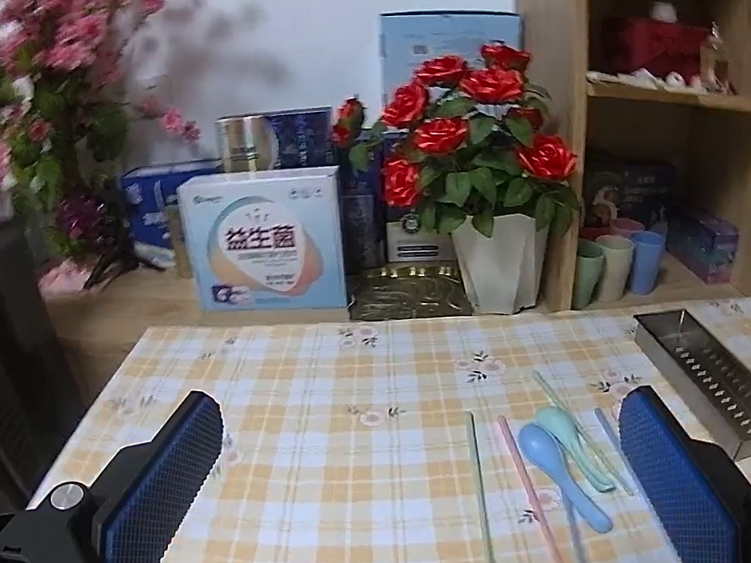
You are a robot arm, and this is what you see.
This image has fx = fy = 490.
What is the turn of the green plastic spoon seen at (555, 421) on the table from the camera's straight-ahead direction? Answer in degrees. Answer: Approximately 14°
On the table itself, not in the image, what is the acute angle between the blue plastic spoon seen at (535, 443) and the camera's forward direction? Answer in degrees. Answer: Approximately 21°
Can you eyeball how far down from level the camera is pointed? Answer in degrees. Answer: Approximately 25°
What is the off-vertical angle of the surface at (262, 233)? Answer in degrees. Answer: Approximately 1°
